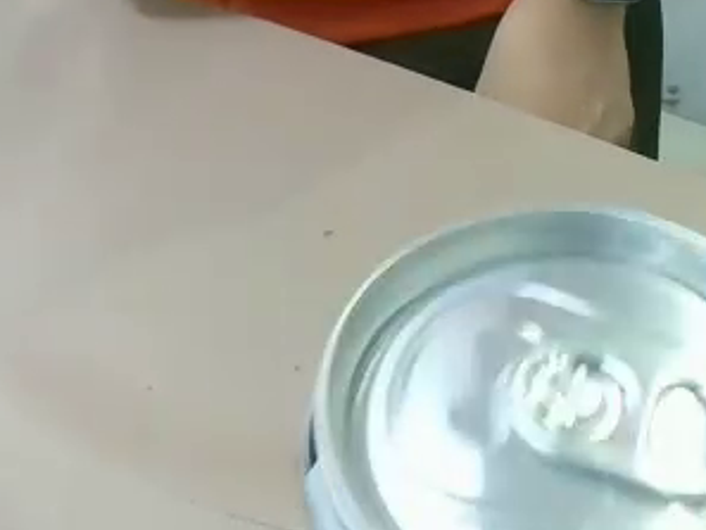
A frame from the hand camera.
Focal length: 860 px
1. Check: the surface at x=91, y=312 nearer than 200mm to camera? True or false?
false
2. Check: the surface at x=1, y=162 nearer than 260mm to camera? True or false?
false
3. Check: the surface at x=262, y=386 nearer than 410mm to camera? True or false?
true
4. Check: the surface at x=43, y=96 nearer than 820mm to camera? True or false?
true
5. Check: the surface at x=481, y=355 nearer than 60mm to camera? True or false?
false
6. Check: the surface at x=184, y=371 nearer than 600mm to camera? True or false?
true
